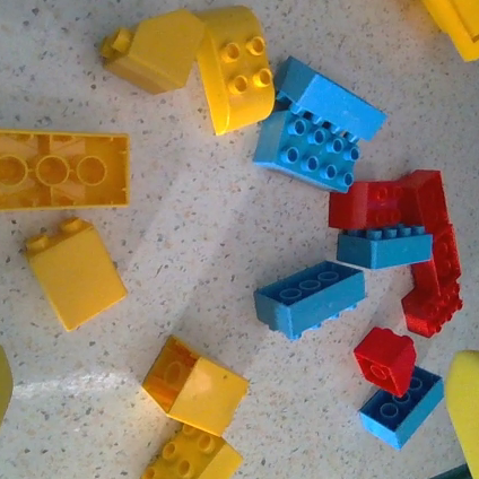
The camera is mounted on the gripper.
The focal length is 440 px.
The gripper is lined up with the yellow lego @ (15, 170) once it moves 0.084 m left and 0.008 m up.
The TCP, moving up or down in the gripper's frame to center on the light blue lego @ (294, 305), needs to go 0.086 m down.
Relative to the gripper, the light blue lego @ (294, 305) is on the right.
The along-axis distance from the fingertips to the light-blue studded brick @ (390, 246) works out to 0.178 m.
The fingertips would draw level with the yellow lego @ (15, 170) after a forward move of 0.093 m.
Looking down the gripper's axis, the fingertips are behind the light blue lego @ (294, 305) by 0.127 m.
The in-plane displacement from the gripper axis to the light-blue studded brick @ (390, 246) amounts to 0.106 m right and 0.079 m down.
